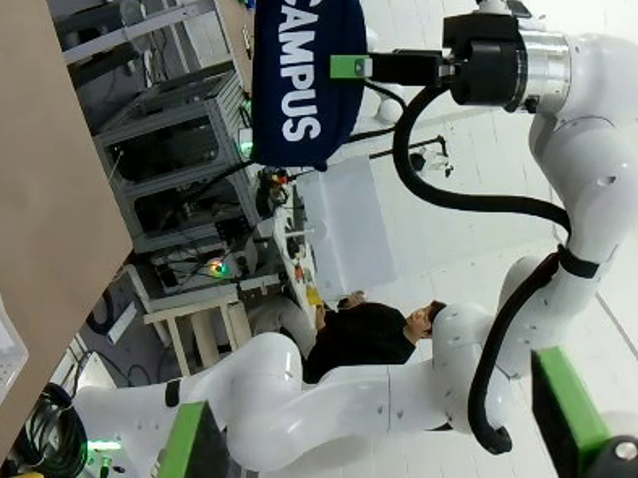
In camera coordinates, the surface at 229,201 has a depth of 2.72 meters.
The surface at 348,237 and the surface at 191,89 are 0.96 meters apart.
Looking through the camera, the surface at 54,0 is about 2.40 meters away.
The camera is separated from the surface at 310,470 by 2.84 meters.
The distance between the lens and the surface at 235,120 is 2.42 meters.
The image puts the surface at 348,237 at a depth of 2.49 meters.
